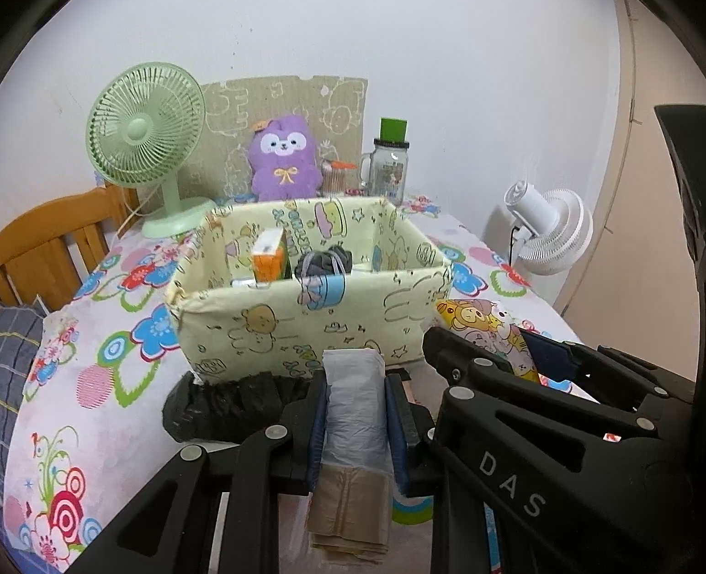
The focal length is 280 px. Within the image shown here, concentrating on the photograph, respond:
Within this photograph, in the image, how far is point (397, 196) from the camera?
0.559 m

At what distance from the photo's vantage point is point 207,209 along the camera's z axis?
0.494 meters

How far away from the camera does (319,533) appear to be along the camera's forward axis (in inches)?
2.55

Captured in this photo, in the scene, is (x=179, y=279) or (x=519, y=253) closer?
(x=179, y=279)

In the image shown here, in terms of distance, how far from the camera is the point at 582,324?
979 millimetres

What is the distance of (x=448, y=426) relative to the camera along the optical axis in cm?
6.3

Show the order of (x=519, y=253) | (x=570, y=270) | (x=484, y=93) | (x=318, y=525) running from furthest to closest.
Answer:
(x=570, y=270) > (x=519, y=253) > (x=484, y=93) > (x=318, y=525)

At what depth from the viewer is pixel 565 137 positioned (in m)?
0.690

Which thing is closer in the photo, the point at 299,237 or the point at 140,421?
the point at 140,421

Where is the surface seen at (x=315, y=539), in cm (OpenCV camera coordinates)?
(-1.3, 8.4, 6.5)

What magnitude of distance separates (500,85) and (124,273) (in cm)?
97.8

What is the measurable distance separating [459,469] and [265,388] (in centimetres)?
14.5

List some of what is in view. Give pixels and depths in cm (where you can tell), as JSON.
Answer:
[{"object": "cardboard sheet", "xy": [333, 107], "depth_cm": 54.4}, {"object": "purple plush", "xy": [285, 159], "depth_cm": 48.6}, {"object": "green fan", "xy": [145, 139], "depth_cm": 29.4}, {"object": "pale yellow fabric box", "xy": [269, 326], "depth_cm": 16.7}, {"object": "orange carton", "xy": [269, 257], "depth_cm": 22.3}, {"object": "wooden chair", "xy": [45, 248]}]

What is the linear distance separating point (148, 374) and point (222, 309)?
0.475 feet

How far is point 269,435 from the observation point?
0.072 metres

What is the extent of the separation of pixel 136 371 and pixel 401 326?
0.817 feet

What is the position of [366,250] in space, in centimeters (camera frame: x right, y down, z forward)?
(1.6, -4.2, 32.6)

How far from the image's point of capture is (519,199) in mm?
623
